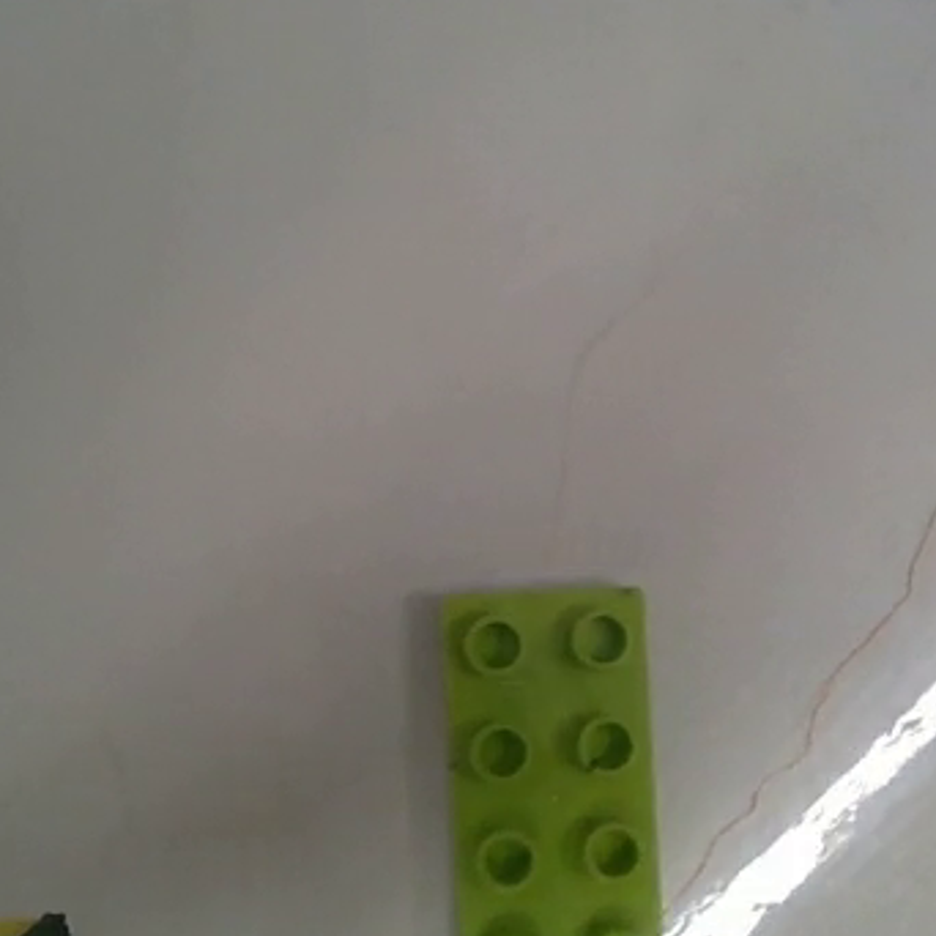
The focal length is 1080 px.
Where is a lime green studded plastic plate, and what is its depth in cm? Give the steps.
Position in the image: (543, 666)
Edges: (456, 803), (653, 793)
Size in pixels = sqrt((653 - 456)^2 + (803 - 793)^2) = 197 px
Real size: about 3.0 cm
Depth = focal length * real size / size in pixels = 1080 * 3.0 / 197 = 16.4 cm
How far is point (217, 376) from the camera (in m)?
0.17
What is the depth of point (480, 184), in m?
0.18
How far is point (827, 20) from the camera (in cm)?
18.3
